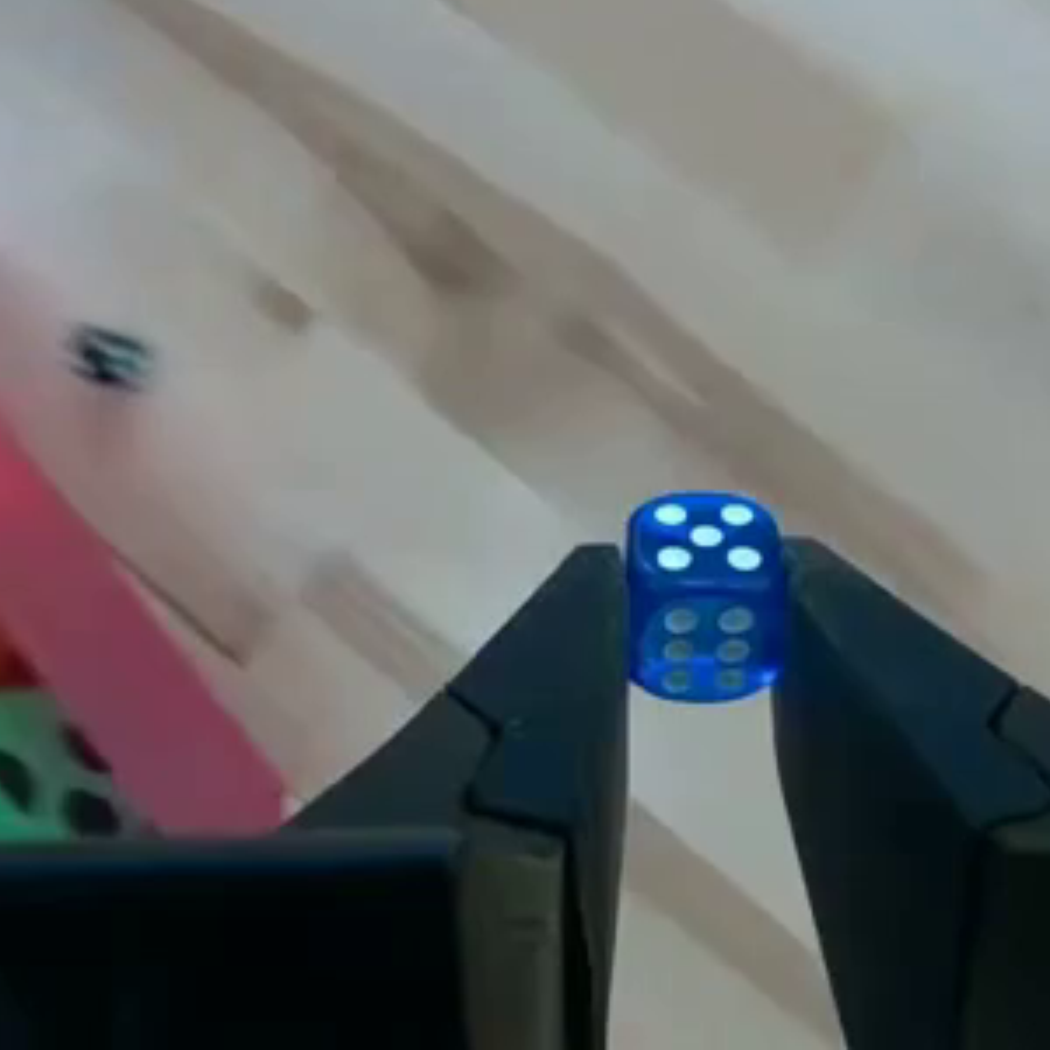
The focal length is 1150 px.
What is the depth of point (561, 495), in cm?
29.7
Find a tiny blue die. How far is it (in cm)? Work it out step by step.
Pixel: (705, 593)
Opposite edges: (705, 491), (705, 701)
Span in pixels = 701 - 491 = 210 px
Physical span ≈ 1.9 cm
Depth = focal length * physical span / span in pixels = 1150 * 1.9 / 210 = 10.4 cm
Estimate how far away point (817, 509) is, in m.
0.288
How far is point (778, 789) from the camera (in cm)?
28.5
